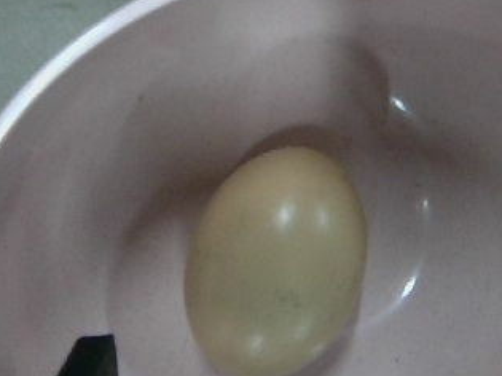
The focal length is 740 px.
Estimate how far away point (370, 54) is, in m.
0.176
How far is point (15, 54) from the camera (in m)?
0.192
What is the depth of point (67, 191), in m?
0.163
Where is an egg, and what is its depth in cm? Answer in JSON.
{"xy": [273, 274], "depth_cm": 16.2}
